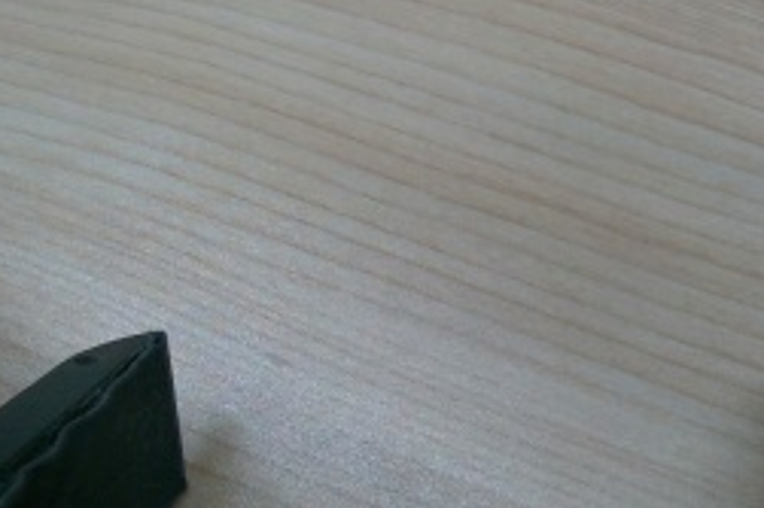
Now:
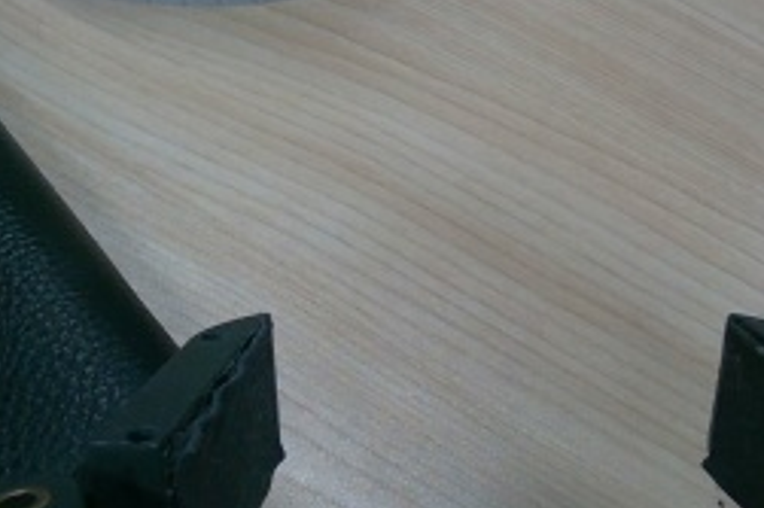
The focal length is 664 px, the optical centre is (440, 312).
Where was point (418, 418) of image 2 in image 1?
[275, 384]
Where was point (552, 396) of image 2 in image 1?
[455, 324]
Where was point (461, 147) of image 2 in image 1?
[318, 27]
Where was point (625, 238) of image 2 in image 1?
[542, 101]
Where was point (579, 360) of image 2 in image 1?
[490, 270]
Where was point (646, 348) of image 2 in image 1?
[581, 238]
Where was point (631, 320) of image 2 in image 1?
[558, 205]
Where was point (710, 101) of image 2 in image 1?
out of view
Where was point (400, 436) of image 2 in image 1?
[251, 412]
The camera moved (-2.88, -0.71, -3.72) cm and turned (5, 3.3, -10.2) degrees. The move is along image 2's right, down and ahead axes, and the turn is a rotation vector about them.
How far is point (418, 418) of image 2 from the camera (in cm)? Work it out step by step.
In image 1: (275, 384)
Lens distortion: small
Corrected for the turn = (275, 384) rotated by (-5, -3.3, 10.2) degrees = (216, 410)
Parallax in x = 216 − 418 = -202 px
Pixels from centre = 216 − 440 = -224 px
Depth = (focal length × move right − pixels from centre × move ahead) / parallax = (664 × (-2.88) − (-224) × (-3.72)) / (-202) = (-1912.32 − 833.28) / (-202) = -2745.6 / (-202) = 13.6 cm
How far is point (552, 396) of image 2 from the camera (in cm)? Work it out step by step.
In image 1: (455, 324)
Lens distortion: small
Corrected for the turn = (455, 324) rotated by (-5, -3.3, 10.2) degrees = (409, 381)
Parallax in x = 409 − 552 = -143 px
Pixels from centre = 409 − 440 = -31 px
Depth = (focal length × move right − pixels from centre × move ahead) / parallax = (664 × (-2.88) − (-31) × (-3.72)) / (-143) = (-1912.32 − 115.32) / (-143) = -2027.64 / (-143) = 14.2 cm
